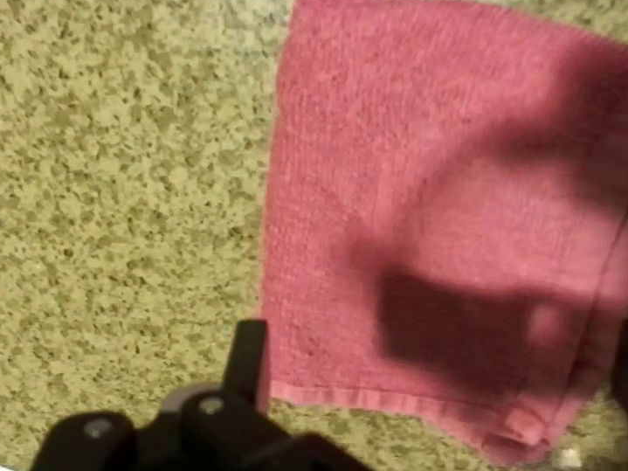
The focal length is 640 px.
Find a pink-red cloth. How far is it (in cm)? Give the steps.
Position in the image: (498, 177)
Endpoints: (418, 416), (534, 18)
Size in the image = √((534 - 418)² + (416 - 18)²) = 415 px
Physical size ≈ 14.8 cm
Distance = focal length · physical size / size in the image = 640 · 14.8 / 415 = 22.8 cm
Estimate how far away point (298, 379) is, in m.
0.263
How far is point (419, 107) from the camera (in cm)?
21.5
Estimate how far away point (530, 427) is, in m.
0.236
